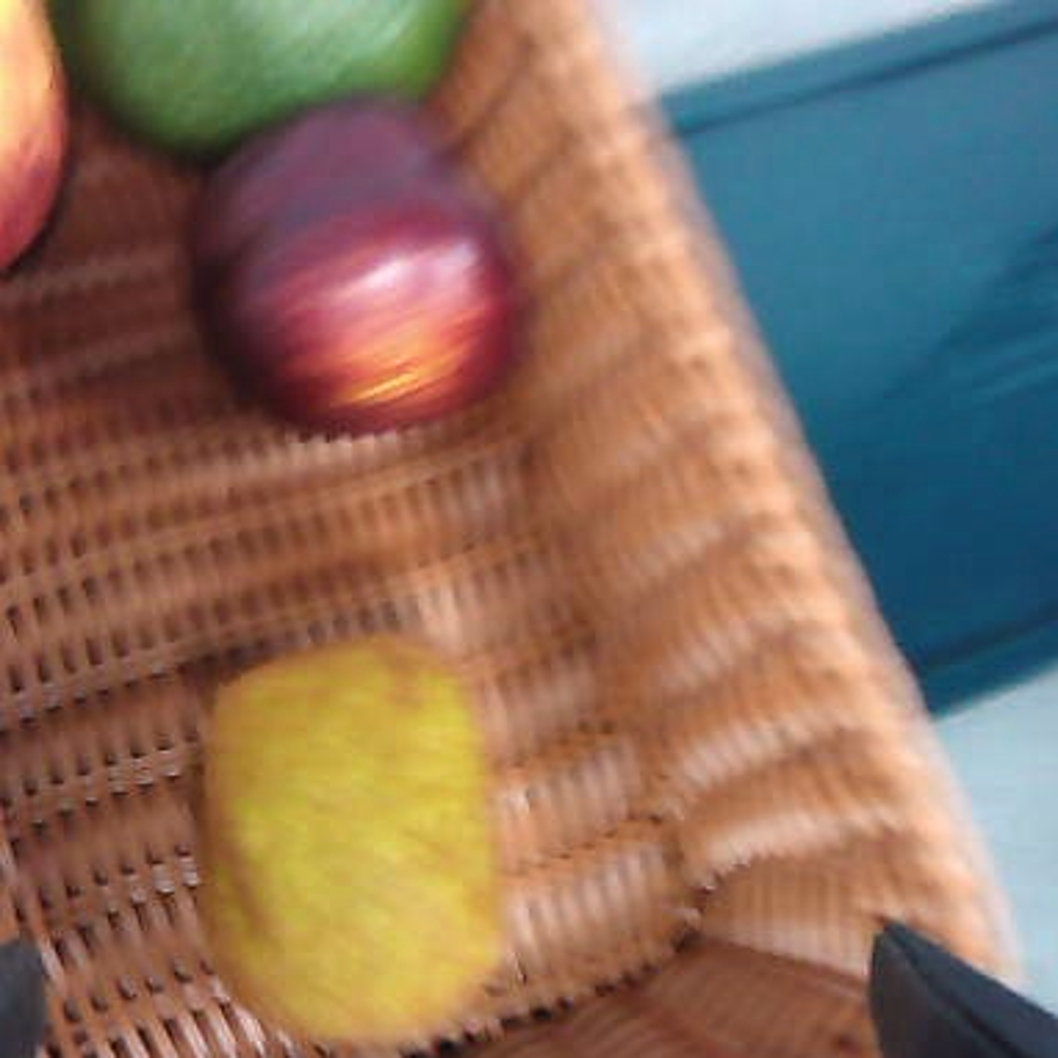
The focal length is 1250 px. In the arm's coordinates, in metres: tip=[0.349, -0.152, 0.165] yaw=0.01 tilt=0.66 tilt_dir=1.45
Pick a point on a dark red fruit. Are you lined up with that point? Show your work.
Dark red fruit: at (358, 292)
Where the gripper would land, going straight down: (414, 1001)
Error right in the image ≈ -0.012 m
Error up in the image ≈ 0.123 m
Image right, in the arm's axes = (cos(yaw), sin(yaw)) = (cos(0.01), sin(0.01)) = (1.000, 0.010)
Image up, in the arm's axes = (-sin(yaw), cos(yaw)) = (-0.010, 1.000)
Move = error right * image right + error up * image up = -0.012 * (1.000, 0.010) + 0.123 * (-0.010, 1.000) = (-0.013, 0.123) m
Target = tip + move = (0.349, -0.152) + (-0.013, 0.123) = (0.336, -0.029) m
Length of the move = sqrt((-0.013)^2 + 0.123^2) = 0.124 m
Lined up (within 0.02 m)? 0.124 >= 0.02, so no
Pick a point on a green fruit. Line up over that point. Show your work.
Green fruit: at (250, 54)
Where the gripper would land, going straight down: (414, 1001)
Error right in the image ≈ -0.033 m
Error up in the image ≈ 0.173 m
Image right, in the arm's axes = (cos(yaw), sin(yaw)) = (cos(0.01), sin(0.01)) = (1.000, 0.010)
Image up, in the arm's axes = (-sin(yaw), cos(yaw)) = (-0.010, 1.000)
Move = error right * image right + error up * image up = -0.033 * (1.000, 0.010) + 0.173 * (-0.010, 1.000) = (-0.035, 0.173) m
Target = tip + move = (0.349, -0.152) + (-0.035, 0.173) = (0.314, 0.021) m
Length of the move = sqrt((-0.035)^2 + 0.173^2) = 0.177 m
Lined up to begin with (within 0.02 m)? 0.177 >= 0.02, so no
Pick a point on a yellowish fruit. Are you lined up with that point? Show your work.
Yellowish fruit: at (353, 837)
Where the gripper would land, going straight down: (414, 1001)
Error right in the image ≈ -0.011 m
Error up in the image ≈ 0.025 m
Image right, in the arm's axes = (cos(yaw), sin(yaw)) = (cos(0.01), sin(0.01)) = (1.000, 0.010)
Image up, in the arm's axes = (-sin(yaw), cos(yaw)) = (-0.010, 1.000)
Move = error right * image right + error up * image up = -0.011 * (1.000, 0.010) + 0.025 * (-0.010, 1.000) = (-0.011, 0.025) m
Target = tip + move = (0.349, -0.152) + (-0.011, 0.025) = (0.338, -0.127) m
Length of the move = sqrt((-0.011)^2 + 0.025^2) = 0.027 m
Lined up (within 0.02 m)? 0.027 >= 0.02, so no
